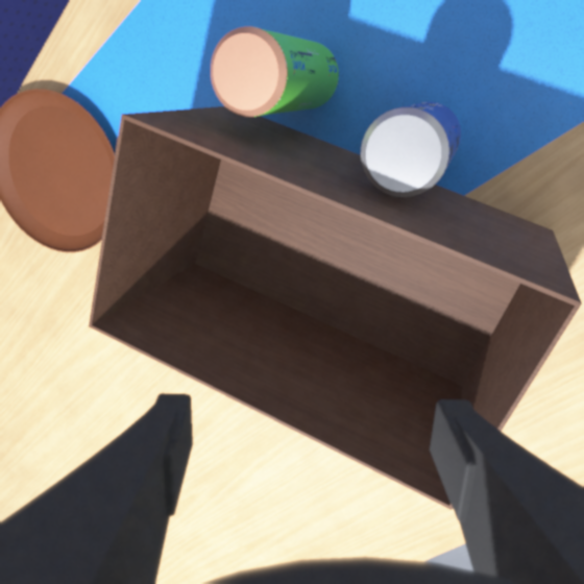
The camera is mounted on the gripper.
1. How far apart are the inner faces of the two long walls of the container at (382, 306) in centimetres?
16.0cm
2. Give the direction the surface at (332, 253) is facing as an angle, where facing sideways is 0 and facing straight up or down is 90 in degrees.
90 deg
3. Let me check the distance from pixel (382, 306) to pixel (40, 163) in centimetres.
39.3cm
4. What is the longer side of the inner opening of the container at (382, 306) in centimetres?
29.0cm
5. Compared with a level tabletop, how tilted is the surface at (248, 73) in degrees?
0 deg
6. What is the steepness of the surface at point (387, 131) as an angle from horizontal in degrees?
0 deg
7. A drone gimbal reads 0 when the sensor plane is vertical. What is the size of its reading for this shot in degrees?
62 deg
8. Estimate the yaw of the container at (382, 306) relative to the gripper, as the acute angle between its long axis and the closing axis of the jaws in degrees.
16 deg
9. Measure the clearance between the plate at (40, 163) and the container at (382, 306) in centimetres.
8.8cm
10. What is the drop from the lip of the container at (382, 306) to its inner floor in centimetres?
16.3cm
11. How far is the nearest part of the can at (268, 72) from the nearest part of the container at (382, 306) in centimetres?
1.9cm
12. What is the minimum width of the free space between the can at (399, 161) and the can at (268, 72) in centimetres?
5.9cm
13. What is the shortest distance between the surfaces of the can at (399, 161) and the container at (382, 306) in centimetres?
0.7cm
